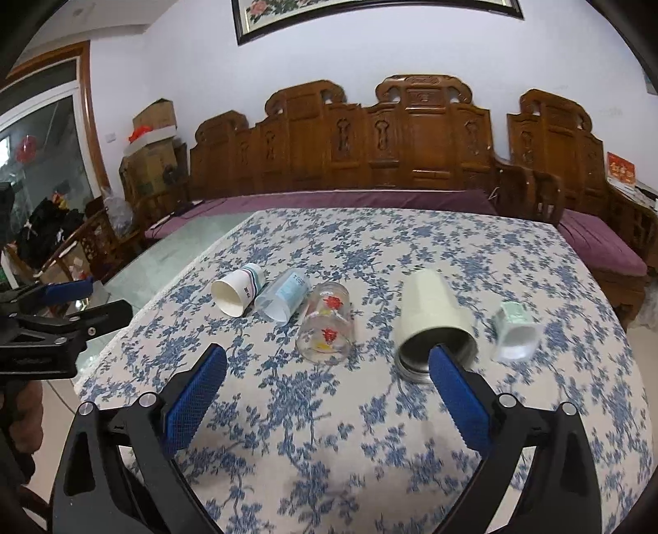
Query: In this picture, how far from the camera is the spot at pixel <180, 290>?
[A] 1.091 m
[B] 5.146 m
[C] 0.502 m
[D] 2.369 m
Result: [C] 0.502 m
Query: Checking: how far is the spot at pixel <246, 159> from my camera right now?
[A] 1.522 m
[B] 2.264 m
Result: [A] 1.522 m
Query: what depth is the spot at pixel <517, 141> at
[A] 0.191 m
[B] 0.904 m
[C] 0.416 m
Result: [B] 0.904 m
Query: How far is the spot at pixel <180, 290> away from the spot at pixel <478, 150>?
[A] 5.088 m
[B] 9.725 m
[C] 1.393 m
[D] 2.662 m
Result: [C] 1.393 m
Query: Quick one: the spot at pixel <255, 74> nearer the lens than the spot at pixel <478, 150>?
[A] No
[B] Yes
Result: [A] No
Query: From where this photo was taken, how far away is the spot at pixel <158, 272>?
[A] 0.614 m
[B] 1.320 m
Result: [A] 0.614 m
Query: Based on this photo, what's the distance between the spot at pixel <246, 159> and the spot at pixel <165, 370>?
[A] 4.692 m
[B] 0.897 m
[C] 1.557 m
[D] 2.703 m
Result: [C] 1.557 m
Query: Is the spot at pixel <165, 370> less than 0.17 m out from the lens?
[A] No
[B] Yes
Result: [A] No
